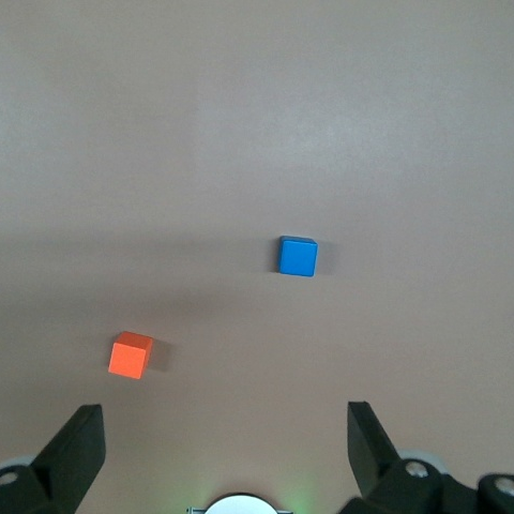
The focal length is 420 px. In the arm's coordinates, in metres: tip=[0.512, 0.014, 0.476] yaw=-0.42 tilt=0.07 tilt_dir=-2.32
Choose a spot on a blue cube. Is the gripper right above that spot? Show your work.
Blue cube: at (298, 257)
Going straight down, the gripper lands at: (249, 241)
Offset right in the image ≈ 0.069 m
Offset up in the image ≈ -0.017 m
Image right, in the arm's axes = (cos(yaw), sin(yaw)) = (cos(-0.42), sin(-0.42)) = (0.913, -0.408)
Image up, in the arm's axes = (-sin(yaw), cos(yaw)) = (0.408, 0.913)
Move = offset right × image right + offset up × image up = 0.069 × (0.913, -0.408) + (-0.017) × (0.408, 0.913) = (0.056, -0.044) m
Goal = tip + move = (0.512, 0.014) + (0.056, -0.044) = (0.568, -0.030) m
Length of the move = √(0.056² + (-0.044)²) = 0.071 m
Lined up (within 0.02 m)? 0.071 ≥ 0.02, so no
